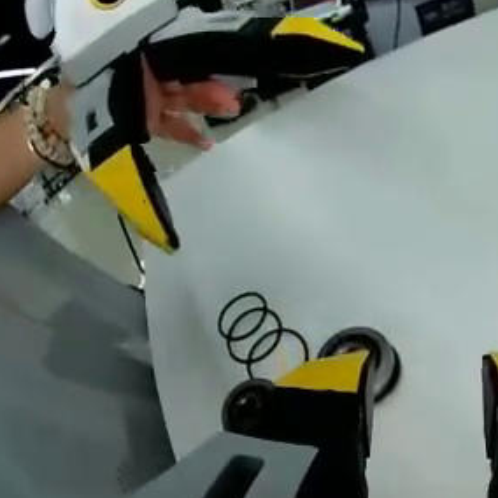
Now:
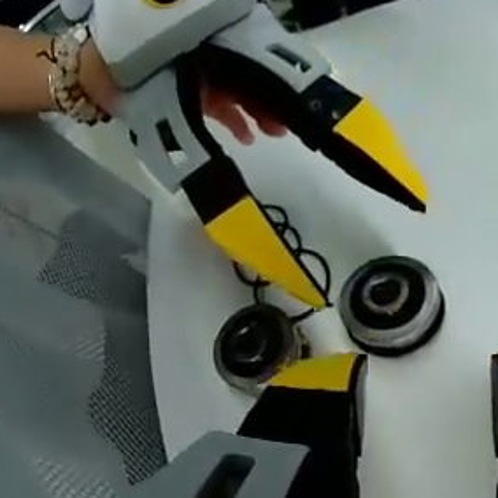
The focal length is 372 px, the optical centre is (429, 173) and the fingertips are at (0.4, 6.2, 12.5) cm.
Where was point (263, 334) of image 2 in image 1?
[259, 400]
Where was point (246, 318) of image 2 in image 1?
[244, 391]
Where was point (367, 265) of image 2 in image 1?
[336, 336]
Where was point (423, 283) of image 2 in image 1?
[380, 348]
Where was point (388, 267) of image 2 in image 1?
[354, 337]
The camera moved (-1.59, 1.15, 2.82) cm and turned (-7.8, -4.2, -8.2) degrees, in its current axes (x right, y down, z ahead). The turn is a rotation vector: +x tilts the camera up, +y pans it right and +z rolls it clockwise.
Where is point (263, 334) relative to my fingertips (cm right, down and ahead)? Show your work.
Match in image 1: (259, 400)
Lens distortion: too large to triangulate
Depth ≈ 13.1 cm
Right of the camera ≈ -6.8 cm
Down from the camera ≈ 6.6 cm
From the fingertips = (right, down, depth) - fingertips = (-6.8, 6.6, 13.1) - (0.4, 6.2, 12.5) = (-7.2, 0.4, 0.6) cm
Would closing now pinch that exact spot? no
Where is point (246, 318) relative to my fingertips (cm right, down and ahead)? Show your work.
Match in image 1: (244, 391)
Lens distortion: too large to triangulate
Depth ≈ 13.8 cm
Right of the camera ≈ -7.9 cm
Down from the camera ≈ 6.3 cm
From the fingertips = (right, down, depth) - fingertips = (-7.9, 6.3, 13.8) - (0.4, 6.2, 12.5) = (-8.3, 0.1, 1.3) cm
Would closing now pinch that exact spot? no
